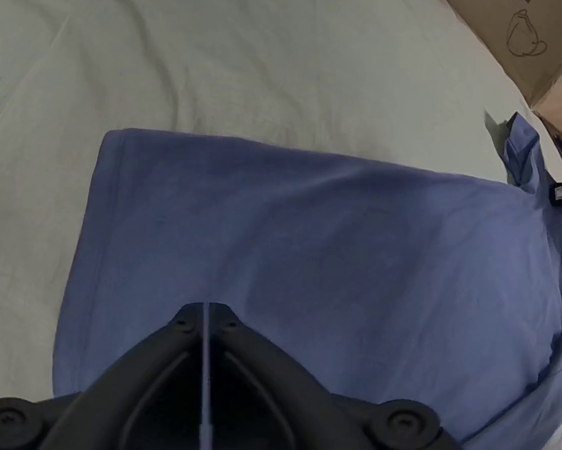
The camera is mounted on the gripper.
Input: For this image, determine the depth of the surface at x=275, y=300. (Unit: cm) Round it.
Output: about 17 cm
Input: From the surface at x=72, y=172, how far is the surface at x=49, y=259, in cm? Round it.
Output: about 6 cm
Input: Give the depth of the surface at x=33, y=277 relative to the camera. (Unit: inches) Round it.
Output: about 5 in
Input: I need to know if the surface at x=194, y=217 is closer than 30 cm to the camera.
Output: yes
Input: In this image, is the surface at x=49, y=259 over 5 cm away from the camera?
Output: yes
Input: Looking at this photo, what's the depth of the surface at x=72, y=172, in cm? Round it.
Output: about 15 cm
